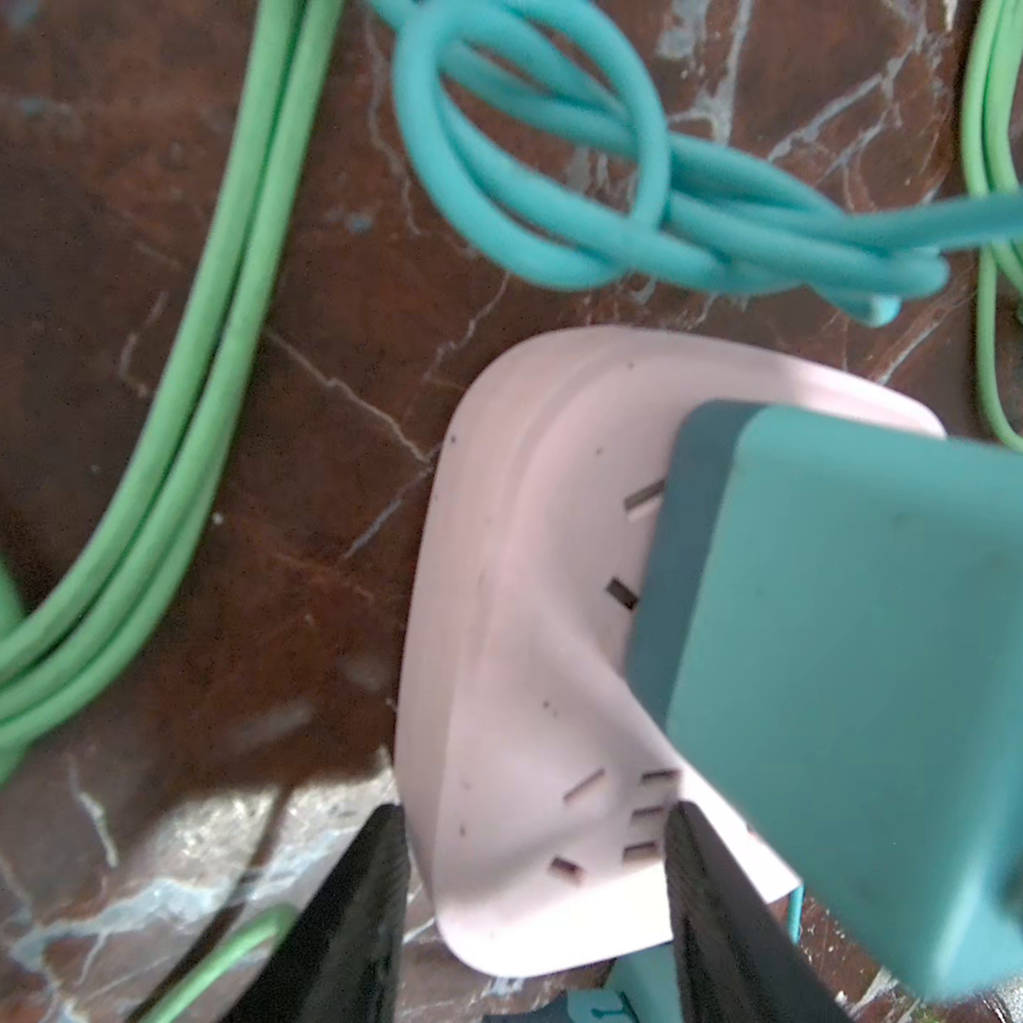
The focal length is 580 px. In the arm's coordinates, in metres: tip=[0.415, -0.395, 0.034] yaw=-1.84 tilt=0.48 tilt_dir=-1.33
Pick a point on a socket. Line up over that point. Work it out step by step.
Socket: at (539, 772)
Going straight down, the gripper lands at: (533, 840)
Error right in the image ≈ -0.003 m
Error up in the image ≈ 0.018 m
Image right, in the arm's axes = (cos(yaw), sin(yaw)) = (cos(-1.84), sin(-1.84)) = (-0.266, -0.964)
Image up, in the arm's axes = (-sin(yaw), cos(yaw)) = (0.964, -0.266)
Move = error right * image right + error up * image up = -0.003 * (-0.266, -0.964) + 0.018 * (0.964, -0.266) = (0.018, -0.002) m
Goal = tip + move = (0.415, -0.395) + (0.018, -0.002) = (0.433, -0.397) m
Distance to move = sqrt(0.018^2 + (-0.002)^2) = 0.018 m
Lined up already (within 0.02 m)? 0.018 < 0.02, so yes
